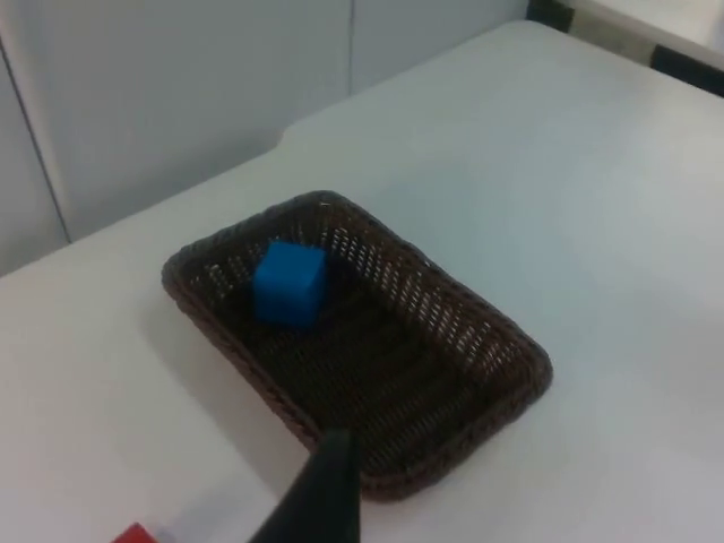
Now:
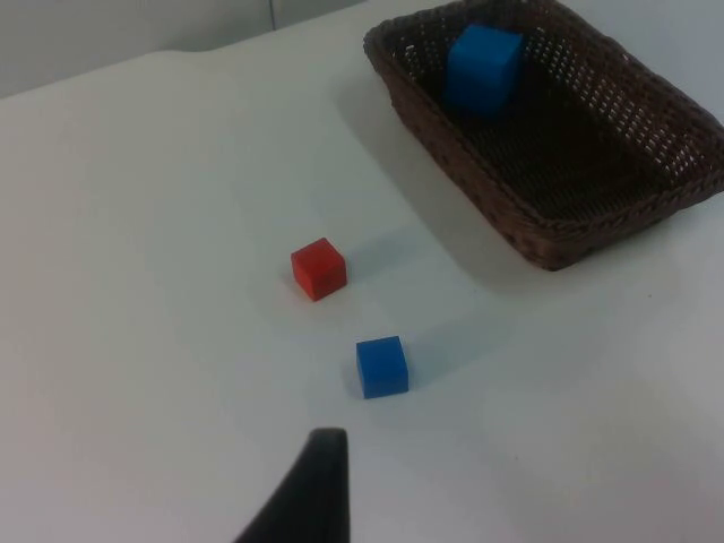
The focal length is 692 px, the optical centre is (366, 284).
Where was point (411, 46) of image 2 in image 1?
[215, 266]
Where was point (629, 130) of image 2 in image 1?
[439, 331]
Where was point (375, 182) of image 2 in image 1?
[191, 423]
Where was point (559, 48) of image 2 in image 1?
[363, 248]
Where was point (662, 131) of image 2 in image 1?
[469, 334]
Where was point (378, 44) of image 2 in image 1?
[176, 276]
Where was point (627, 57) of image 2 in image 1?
[428, 263]
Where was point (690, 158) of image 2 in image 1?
[498, 359]
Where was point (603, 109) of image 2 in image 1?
[412, 309]
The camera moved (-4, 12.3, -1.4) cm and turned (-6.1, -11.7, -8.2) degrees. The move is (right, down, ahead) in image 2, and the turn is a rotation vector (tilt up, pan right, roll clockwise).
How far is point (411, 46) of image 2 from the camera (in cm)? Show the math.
Same point in image 1: (215, 266)
Lens distortion: small
Without the rotation = (215, 266) rotated by (6.1, 11.7, 8.2) degrees = (367, 182)
Disparity in y = 182 - 46 = 136 px
Pixels from centre = 182 - 284 = -102 px
Depth = (focal length * move down - pixels from centre * move ahead) / disparity = (692 * 12.3 - (-102) * (-1.4)) / 136 = (8511.6 - 142.8) / 136 = 8368.8 / 136 = 61.5 cm
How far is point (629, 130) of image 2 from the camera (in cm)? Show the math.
Same point in image 1: (439, 331)
Lens distortion: small
Without the rotation = (439, 331) rotated by (6.1, 11.7, 8.2) degrees = (584, 278)
Disparity in y = 278 - 130 = 148 px
Pixels from centre = 278 - 284 = -6 px
Depth = (focal length * move down - pixels from centre * move ahead) / disparity = (692 * 12.3 - (-6) * (-1.4)) / 148 = (8511.6 - 8.4) / 148 = 8503.2 / 148 = 57.5 cm
